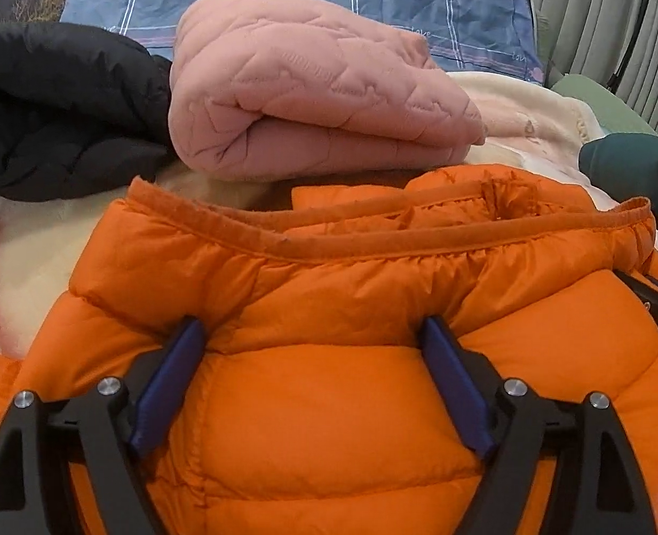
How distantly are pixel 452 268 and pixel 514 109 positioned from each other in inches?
20.53

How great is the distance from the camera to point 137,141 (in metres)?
0.173

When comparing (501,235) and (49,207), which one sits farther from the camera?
(49,207)

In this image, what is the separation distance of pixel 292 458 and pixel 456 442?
44 mm

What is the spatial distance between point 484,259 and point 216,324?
103 mm

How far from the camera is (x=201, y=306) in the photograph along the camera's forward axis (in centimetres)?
10.5

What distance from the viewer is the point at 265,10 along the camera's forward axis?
0.531ft

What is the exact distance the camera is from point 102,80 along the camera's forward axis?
0.148 metres

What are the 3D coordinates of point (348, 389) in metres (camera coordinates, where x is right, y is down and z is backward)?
(0.006, 0.036, -0.092)

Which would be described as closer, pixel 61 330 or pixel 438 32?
pixel 61 330

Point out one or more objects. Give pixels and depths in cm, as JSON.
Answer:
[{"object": "orange jacket", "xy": [336, 408], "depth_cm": 8.6}]

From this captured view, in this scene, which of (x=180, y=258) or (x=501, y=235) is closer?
(x=180, y=258)

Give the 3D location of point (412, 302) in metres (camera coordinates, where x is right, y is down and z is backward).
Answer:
(0.029, 0.012, -0.112)

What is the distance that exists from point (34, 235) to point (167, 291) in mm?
143

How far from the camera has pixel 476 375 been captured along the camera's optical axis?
84 mm

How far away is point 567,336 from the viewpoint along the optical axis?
97mm

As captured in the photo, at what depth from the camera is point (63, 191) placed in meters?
0.155

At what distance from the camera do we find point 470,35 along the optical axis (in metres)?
0.735
